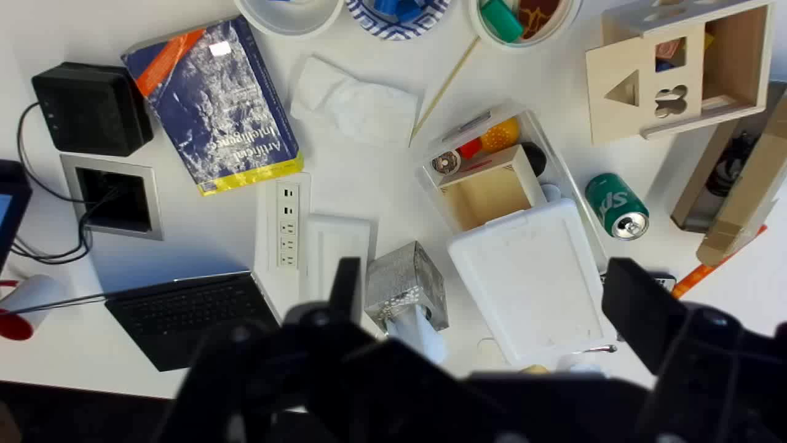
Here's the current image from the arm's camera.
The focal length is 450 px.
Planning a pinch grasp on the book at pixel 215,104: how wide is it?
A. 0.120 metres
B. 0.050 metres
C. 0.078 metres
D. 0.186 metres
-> D.
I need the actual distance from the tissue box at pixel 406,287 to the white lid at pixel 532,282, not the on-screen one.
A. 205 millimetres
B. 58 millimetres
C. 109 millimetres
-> A.
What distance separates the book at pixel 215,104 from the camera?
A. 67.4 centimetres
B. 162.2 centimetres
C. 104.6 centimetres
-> A.
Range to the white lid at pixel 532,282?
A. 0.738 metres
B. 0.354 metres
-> A.
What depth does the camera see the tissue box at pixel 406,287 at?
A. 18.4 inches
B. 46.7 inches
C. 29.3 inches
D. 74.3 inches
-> C.
